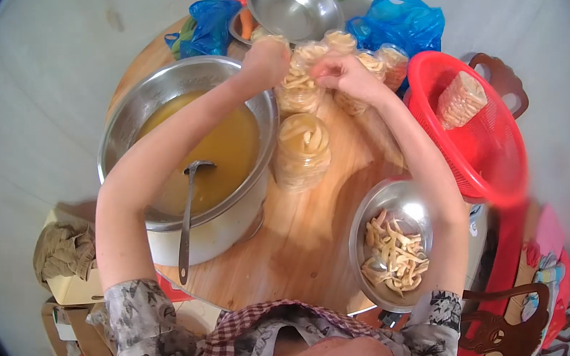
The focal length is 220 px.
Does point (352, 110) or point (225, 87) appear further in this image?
point (352, 110)

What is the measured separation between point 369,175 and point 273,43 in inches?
14.04

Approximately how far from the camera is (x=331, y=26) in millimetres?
560

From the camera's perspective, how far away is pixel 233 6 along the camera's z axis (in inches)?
22.02

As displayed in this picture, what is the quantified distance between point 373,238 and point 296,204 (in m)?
0.18

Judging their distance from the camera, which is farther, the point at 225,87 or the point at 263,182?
the point at 263,182

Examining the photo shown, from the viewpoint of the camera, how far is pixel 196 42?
0.52 m

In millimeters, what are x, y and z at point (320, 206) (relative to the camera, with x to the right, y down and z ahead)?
(77, 61, 464)

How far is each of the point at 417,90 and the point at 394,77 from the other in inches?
6.68

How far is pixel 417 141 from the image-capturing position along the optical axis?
0.914 ft

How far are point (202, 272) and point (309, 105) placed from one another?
1.323ft

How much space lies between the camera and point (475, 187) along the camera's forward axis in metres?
0.28

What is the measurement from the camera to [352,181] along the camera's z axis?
486 mm

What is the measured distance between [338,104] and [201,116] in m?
0.41

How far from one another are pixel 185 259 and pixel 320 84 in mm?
347

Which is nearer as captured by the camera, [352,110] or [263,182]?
[263,182]

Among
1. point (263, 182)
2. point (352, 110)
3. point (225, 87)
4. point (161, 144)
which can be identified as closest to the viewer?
point (161, 144)

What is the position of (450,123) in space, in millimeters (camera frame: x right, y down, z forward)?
(457, -148, 467)

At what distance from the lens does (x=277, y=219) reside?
0.45m

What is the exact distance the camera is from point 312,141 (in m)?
0.34

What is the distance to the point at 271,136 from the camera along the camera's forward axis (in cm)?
35.2

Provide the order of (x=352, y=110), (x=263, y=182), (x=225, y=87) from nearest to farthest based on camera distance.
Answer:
(x=225, y=87) < (x=263, y=182) < (x=352, y=110)

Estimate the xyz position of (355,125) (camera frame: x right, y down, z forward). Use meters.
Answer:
(0.185, -0.136, 0.541)
